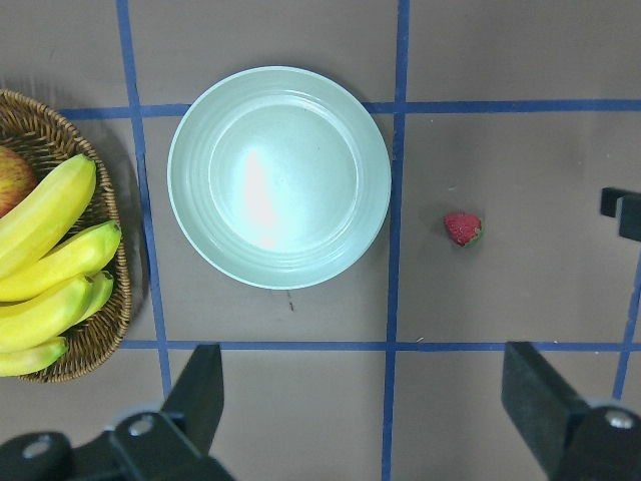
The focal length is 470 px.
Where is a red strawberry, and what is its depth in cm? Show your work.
Position in the image: (464, 227)
Edges: (447, 229), (483, 229)
Size in pixels = 483 - 447 = 36 px
Physical size: about 3.2 cm
Depth = focal length * physical size / size in pixels = 470 * 3.2 / 36 = 41.8 cm
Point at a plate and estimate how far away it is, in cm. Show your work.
Position in the image: (278, 175)
Edges: (167, 177), (390, 177)
Size in pixels = 390 - 167 = 223 px
Physical size: about 19.7 cm
Depth = focal length * physical size / size in pixels = 470 * 19.7 / 223 = 41.5 cm
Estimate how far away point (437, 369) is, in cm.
49.1
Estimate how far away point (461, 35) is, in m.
0.398
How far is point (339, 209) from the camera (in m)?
0.438
